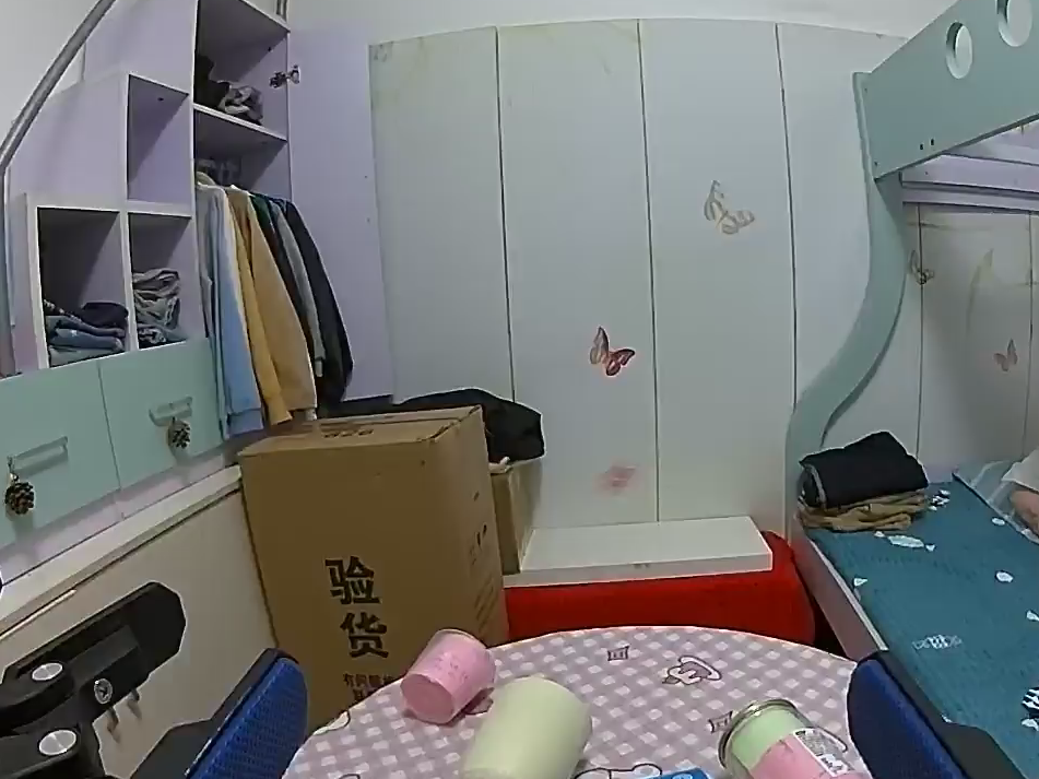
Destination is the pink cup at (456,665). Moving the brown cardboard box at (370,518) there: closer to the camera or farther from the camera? closer
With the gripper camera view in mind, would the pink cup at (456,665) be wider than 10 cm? no
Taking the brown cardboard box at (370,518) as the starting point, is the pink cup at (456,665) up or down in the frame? down
